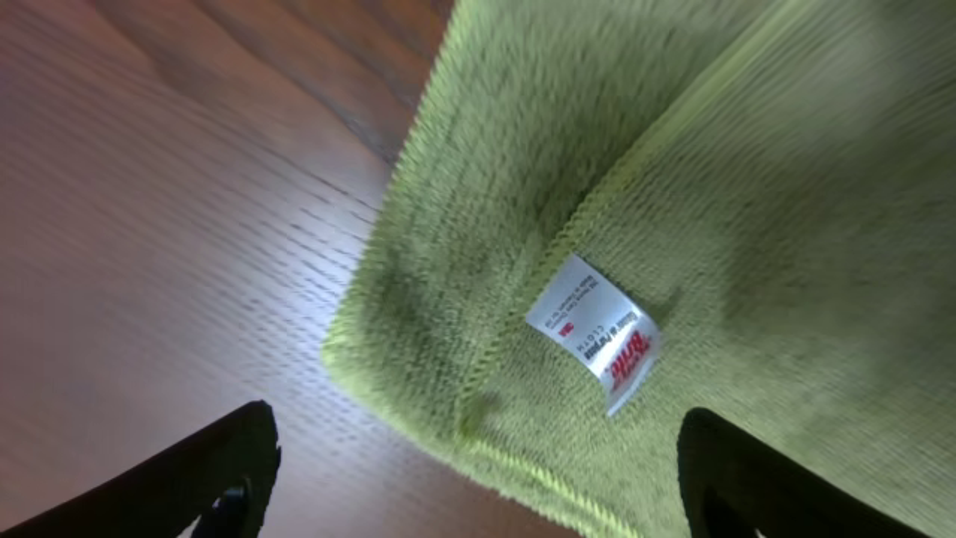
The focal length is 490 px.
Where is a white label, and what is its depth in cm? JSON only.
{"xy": [586, 314], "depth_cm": 12.0}
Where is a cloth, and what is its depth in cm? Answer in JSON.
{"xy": [698, 141], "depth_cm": 11.1}
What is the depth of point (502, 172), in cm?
12.0
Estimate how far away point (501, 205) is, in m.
0.123
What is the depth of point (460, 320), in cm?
13.2
